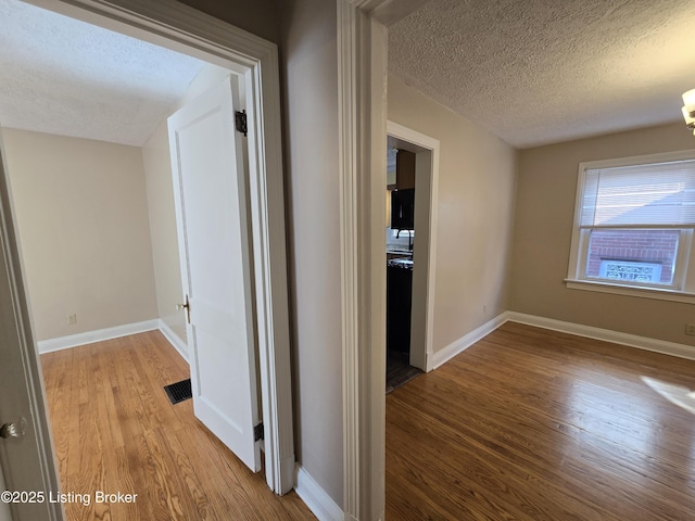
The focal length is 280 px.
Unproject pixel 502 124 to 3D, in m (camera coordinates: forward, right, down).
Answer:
(2.87, 1.58, -1.39)

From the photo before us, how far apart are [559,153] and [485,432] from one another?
3.47 m

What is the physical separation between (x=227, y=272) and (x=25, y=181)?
127 inches

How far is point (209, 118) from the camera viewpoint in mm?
1493

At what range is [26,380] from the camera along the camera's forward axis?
798mm

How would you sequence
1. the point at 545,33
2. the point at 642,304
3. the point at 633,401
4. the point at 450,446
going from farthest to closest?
the point at 642,304
the point at 633,401
the point at 450,446
the point at 545,33

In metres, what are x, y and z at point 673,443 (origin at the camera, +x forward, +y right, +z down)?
(1.80, 2.10, 1.17)

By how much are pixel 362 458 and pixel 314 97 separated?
4.73ft

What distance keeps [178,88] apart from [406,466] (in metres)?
3.11

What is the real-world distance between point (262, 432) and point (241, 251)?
3.30 ft

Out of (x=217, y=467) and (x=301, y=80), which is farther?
(x=217, y=467)

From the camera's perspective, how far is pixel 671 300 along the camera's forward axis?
2.98m

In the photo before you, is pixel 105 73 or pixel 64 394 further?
pixel 64 394

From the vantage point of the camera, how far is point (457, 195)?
274 centimetres

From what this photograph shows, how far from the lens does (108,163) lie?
3355 mm

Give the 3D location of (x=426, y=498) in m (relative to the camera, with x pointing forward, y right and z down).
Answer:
(1.46, 0.41, 1.24)

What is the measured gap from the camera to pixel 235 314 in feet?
4.89

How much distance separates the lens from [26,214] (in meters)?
2.95

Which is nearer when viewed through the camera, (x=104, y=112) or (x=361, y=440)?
(x=361, y=440)

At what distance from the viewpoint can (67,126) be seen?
2.83 meters

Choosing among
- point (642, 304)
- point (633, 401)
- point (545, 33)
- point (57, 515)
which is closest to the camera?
point (57, 515)

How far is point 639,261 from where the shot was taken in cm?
321

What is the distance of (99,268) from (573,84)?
5066 millimetres
